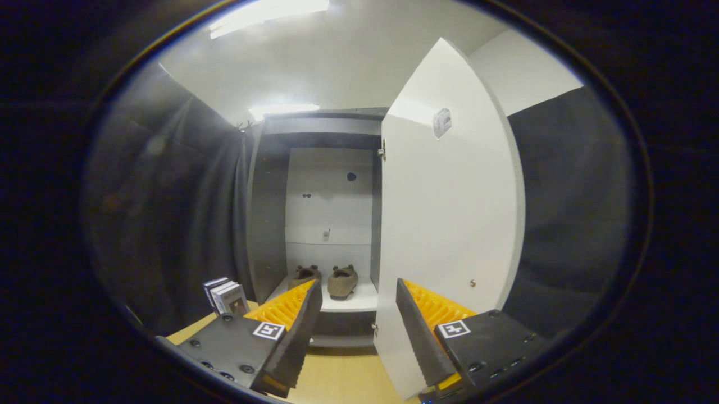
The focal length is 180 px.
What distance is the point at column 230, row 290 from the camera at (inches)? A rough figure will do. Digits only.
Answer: 20
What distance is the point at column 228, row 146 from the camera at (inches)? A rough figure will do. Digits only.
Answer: 35
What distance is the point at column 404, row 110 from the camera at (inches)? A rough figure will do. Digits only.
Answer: 12
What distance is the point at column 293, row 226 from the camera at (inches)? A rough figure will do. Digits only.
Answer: 28
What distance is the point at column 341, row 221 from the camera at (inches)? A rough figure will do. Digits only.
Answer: 29
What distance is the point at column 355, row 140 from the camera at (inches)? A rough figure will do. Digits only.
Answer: 22
